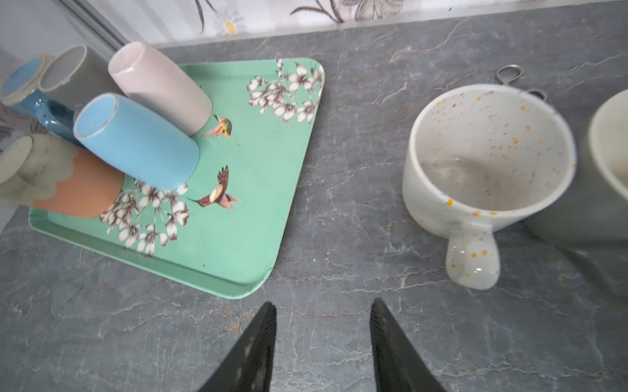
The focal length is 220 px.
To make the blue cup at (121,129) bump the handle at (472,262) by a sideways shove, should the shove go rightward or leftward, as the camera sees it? rightward
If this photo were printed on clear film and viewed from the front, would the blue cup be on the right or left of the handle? left
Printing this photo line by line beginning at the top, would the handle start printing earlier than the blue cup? no
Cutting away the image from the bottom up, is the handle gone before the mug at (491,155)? yes
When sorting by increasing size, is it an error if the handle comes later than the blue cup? yes
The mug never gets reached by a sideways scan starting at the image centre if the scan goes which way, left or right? left
